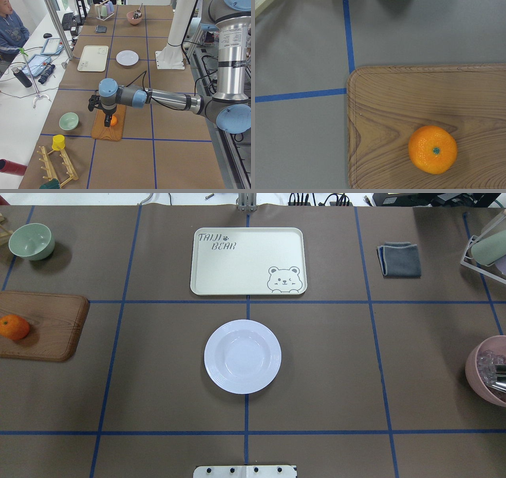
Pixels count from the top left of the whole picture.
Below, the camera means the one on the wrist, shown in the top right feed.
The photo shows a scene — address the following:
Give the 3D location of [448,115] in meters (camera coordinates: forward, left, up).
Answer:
(0.381, -0.114, -0.035)

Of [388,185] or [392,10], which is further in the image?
[392,10]

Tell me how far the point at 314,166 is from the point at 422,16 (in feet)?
1.041

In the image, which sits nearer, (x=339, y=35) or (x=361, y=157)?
(x=361, y=157)

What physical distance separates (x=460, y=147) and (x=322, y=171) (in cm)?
23.5

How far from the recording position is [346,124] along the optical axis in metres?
0.381

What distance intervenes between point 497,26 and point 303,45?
346mm

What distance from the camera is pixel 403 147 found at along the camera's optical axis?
0.374 m

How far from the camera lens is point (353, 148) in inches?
14.65

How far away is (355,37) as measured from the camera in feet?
1.302

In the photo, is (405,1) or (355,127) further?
(405,1)

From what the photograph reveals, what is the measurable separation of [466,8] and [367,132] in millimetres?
281

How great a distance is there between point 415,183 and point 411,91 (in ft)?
0.499

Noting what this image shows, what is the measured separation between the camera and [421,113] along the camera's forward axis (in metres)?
0.380

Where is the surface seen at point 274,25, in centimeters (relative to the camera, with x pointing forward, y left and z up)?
(39.6, 18.4, 12.0)

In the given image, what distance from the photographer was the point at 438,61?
15.57 inches

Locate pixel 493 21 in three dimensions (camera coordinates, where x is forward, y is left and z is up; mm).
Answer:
(405, -202, 130)

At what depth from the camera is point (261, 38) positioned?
1.288 ft

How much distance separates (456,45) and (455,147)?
177 millimetres

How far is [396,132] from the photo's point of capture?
37.6cm

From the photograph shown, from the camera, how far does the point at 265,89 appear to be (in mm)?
384
